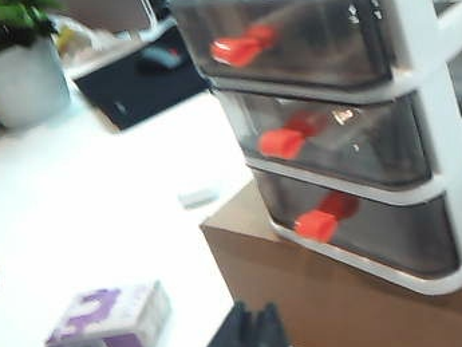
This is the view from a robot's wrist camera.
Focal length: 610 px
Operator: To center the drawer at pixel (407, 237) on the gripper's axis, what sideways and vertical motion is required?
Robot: right 4.9 centimeters, then down 12.1 centimeters
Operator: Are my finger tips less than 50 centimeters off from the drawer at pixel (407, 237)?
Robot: yep
